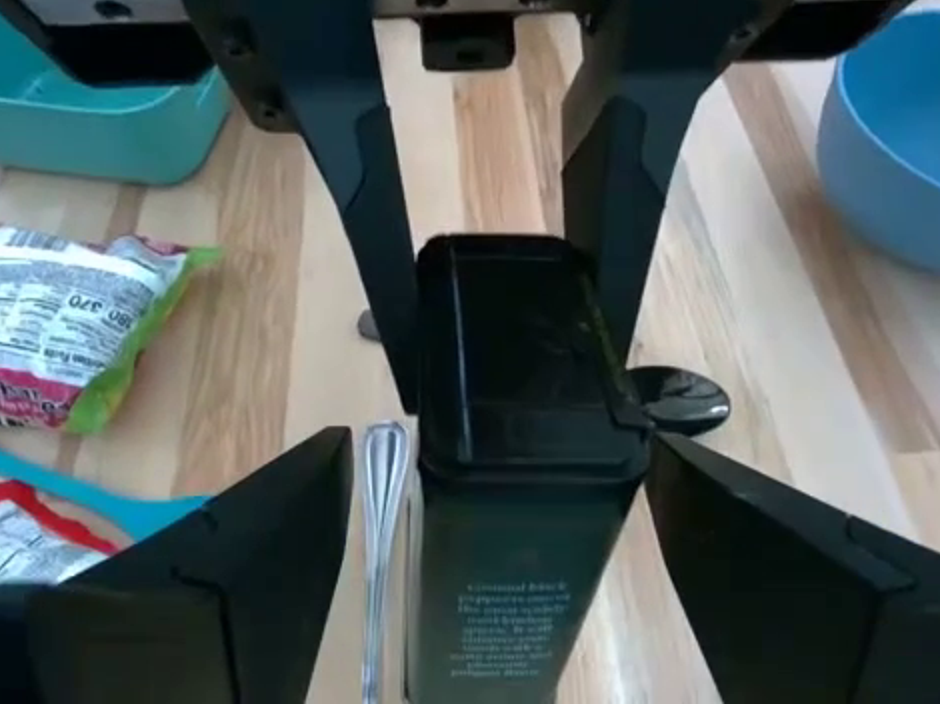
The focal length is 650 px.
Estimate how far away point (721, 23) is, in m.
0.107
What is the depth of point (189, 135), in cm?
35.2
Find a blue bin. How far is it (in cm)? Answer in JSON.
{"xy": [35, 121], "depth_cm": 32.9}
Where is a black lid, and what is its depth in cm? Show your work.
Location: (529, 405)
Edge pixels: (423, 360), (621, 360)
Size in the image = 621 - 423 = 198 px
True size ≈ 3.0 cm
Distance from the camera = focal length × true size / size in the image = 650 × 3.0 / 198 = 9.8 cm
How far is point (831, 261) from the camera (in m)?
0.341
